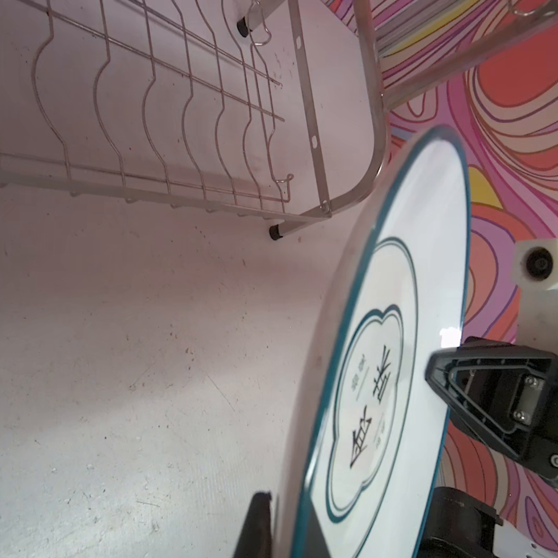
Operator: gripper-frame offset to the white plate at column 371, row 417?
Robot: 43 millimetres to the right, 20 millimetres down, 59 millimetres forward
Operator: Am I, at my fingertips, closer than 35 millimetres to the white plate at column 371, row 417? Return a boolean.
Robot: False
